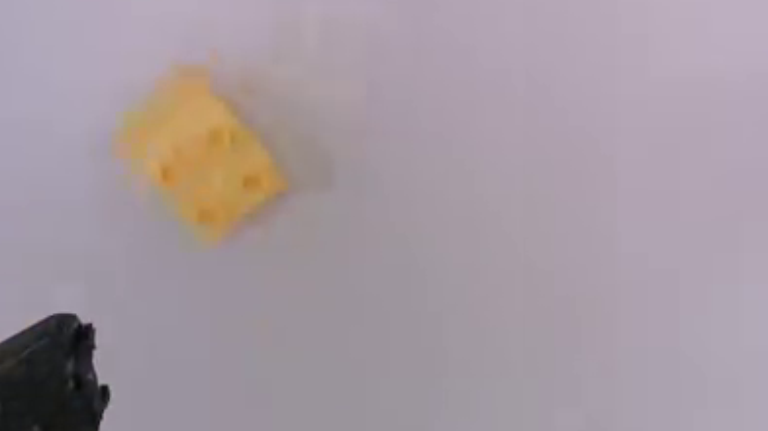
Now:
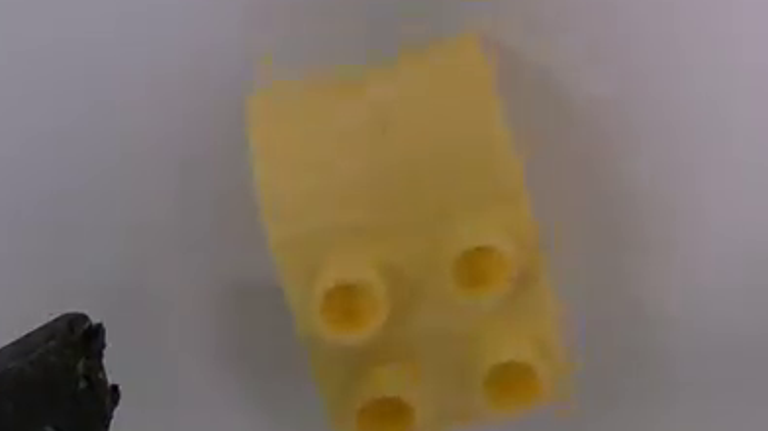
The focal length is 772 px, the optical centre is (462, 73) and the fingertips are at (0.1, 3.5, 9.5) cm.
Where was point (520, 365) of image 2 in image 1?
[252, 176]
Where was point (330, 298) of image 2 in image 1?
[168, 178]
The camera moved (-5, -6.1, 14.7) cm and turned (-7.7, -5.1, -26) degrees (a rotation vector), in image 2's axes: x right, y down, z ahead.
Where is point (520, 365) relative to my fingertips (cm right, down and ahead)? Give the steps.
In image 1: (252, 176)
Lens distortion: small
Without the rotation = (252, 176) rotated by (7.7, 5.1, 26) degrees = (322, -11)
Shift in y = -11 - 365 = -376 px
Pixels from centre = -11 - 73 = -84 px
Depth = (focal length · move down - pixels from centre · move ahead) / shift = (772 · (-6.1) - (-84) · 14.7) / (-376) = (-4709.2 - (-1234.8)) / (-376) = -3474.4 / (-376) = 9.2 cm
Right of the camera = (x - centre x) · depth / focal length = (520 - 462) · 9.2 / 772 = 0.7 cm
Down from the camera = (y - centre y) · depth / focal length = (365 - 73) · 9.2 / 772 = 3.5 cm
From the fingertips = (right, down, depth) - fingertips = (0.7, 3.5, 9.2) - (0.1, 3.5, 9.5) = (0.6, 0.0, -0.3) cm
Would closing now pinch that exact spot? yes
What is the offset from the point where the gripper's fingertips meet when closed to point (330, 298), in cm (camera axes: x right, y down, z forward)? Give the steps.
In image 1: (168, 178)
Lens distortion: small
Without the rotation = (168, 178) rotated by (7.7, 5.1, 26) degrees = (249, -45)
Shift in y = -45 - 298 = -343 px
Pixels from centre = -45 - 73 = -118 px
Depth = (focal length · move down - pixels from centre · move ahead) / shift = (772 · (-6.1) - (-118) · 14.7) / (-343) = (-4709.2 - (-1734.6)) / (-343) = -2974.6 / (-343) = 8.7 cm
Right of the camera = (x - centre x) · depth / focal length = (330 - 462) · 8.7 / 772 = -1.5 cm
Down from the camera = (y - centre y) · depth / focal length = (298 - 73) · 8.7 / 772 = 2.5 cm
From the fingertips = (right, down, depth) - fingertips = (-1.5, 2.5, 8.7) - (0.1, 3.5, 9.5) = (-1.6, -1.0, -0.8) cm
Would closing now pinch that exact spot? maybe
